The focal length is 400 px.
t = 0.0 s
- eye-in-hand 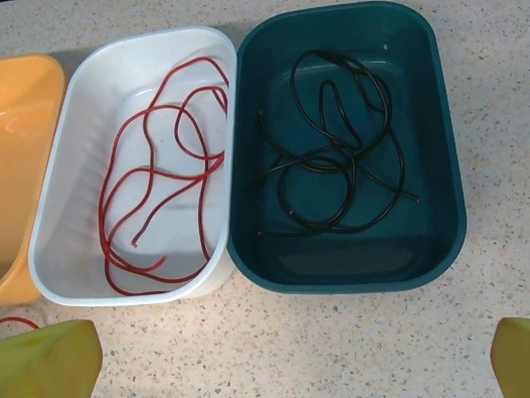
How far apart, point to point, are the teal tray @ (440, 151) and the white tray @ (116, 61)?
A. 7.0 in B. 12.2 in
B. 12.2 in
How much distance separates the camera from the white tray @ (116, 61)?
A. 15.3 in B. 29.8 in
A. 15.3 in
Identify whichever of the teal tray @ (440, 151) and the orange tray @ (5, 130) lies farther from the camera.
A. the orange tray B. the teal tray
A. the orange tray
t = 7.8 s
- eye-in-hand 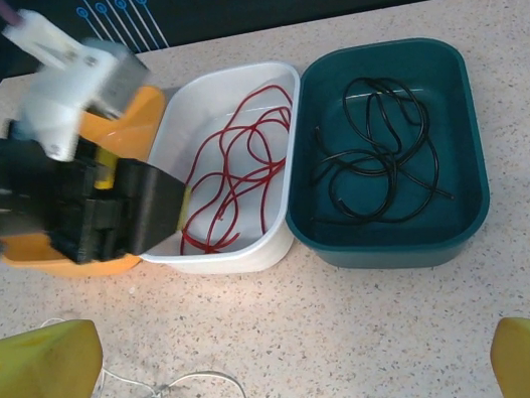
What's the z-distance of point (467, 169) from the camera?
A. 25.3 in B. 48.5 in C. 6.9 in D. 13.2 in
D. 13.2 in
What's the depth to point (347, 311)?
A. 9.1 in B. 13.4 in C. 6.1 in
B. 13.4 in
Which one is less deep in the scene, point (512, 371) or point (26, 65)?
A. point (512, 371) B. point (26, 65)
A. point (512, 371)
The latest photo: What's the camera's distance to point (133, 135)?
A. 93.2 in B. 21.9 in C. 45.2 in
B. 21.9 in
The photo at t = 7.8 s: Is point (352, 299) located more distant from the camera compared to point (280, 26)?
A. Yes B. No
B. No
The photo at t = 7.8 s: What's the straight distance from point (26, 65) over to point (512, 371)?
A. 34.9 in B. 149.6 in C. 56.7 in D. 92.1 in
A. 34.9 in
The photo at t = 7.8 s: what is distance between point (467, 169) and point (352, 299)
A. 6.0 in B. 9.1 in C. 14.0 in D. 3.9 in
A. 6.0 in
